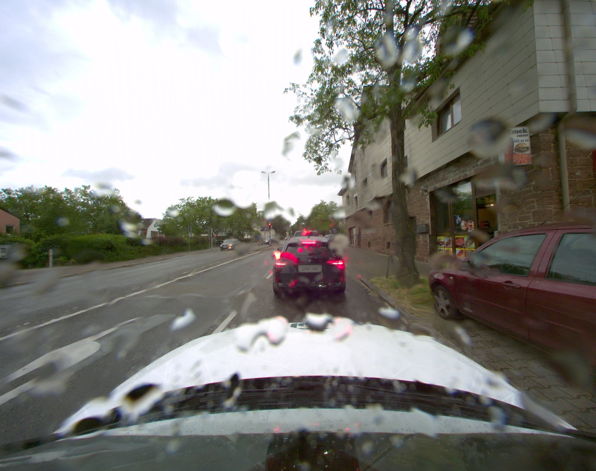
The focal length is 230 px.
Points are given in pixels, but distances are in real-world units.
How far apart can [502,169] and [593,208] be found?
196cm

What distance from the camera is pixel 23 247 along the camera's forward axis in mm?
17413

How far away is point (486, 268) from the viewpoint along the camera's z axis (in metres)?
3.01

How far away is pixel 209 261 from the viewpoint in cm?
1499

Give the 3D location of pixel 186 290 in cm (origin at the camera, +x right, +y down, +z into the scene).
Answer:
(-318, 155, 681)

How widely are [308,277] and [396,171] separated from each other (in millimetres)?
3499

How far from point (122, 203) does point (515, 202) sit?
69.1 metres

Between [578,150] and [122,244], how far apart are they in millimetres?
25432

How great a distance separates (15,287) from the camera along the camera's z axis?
938 cm

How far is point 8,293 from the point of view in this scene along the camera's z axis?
7.81 m

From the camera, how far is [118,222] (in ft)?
128

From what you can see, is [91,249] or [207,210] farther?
[207,210]

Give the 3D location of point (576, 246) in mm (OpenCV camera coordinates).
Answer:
(2629, 102, 2095)

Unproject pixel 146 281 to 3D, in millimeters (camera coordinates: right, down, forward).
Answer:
(-5434, 1642, 8593)

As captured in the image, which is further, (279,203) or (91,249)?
(279,203)

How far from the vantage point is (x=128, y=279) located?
924 cm

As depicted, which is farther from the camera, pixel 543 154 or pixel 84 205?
pixel 84 205

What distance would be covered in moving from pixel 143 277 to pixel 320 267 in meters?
7.78

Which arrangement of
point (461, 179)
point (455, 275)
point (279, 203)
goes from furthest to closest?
1. point (279, 203)
2. point (461, 179)
3. point (455, 275)

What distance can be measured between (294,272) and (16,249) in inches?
911

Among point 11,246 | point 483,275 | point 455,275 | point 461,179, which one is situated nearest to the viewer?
point 483,275

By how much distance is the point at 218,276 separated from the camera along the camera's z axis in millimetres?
9119

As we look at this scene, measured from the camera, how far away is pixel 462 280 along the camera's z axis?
3233 millimetres
